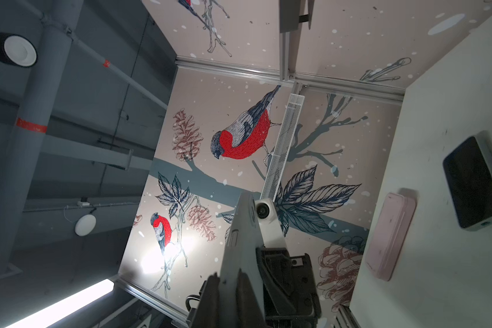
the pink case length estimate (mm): 197
